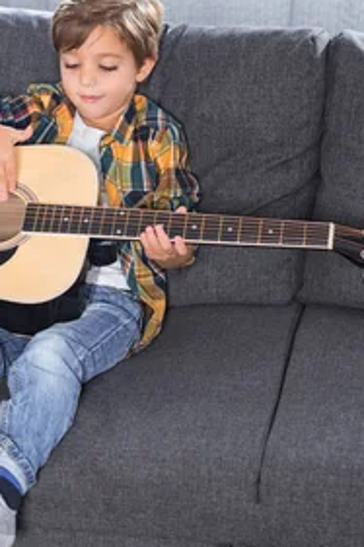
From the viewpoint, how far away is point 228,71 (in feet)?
7.86

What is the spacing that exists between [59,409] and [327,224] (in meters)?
0.45

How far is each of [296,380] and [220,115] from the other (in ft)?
1.54

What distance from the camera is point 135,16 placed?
2252 millimetres

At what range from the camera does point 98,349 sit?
86.3 inches

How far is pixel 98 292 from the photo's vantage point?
2.29 m

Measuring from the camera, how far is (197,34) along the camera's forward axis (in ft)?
8.00

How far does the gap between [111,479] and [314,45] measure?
0.81 m

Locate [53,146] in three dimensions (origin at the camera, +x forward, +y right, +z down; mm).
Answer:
(2287, -197, -195)

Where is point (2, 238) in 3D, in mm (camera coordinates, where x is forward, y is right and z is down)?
(2223, -267, -52)

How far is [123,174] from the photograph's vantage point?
7.50ft

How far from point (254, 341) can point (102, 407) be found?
0.30 meters

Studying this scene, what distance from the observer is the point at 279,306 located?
2.43 m

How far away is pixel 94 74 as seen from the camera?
7.35ft

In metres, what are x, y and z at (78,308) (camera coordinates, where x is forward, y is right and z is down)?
(2.24, -0.15, 0.05)

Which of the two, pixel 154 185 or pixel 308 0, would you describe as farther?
pixel 308 0

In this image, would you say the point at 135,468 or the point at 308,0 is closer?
the point at 135,468

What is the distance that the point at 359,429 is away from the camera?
2.07 meters

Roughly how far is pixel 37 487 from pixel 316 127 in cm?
76

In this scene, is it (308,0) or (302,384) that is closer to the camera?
(302,384)

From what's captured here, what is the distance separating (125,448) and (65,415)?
100 mm
